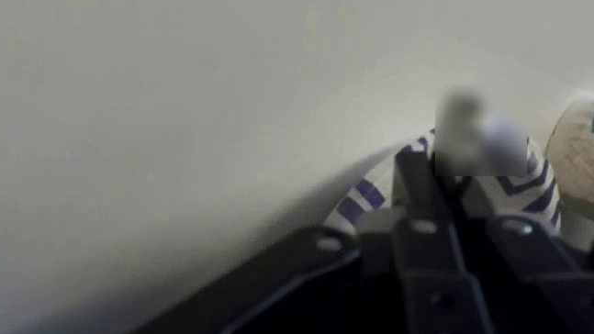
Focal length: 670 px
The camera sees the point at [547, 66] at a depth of 0.313 m.
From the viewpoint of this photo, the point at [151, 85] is 0.197 m away.
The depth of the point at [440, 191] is 0.157 m.
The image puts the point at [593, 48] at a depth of 0.332 m.
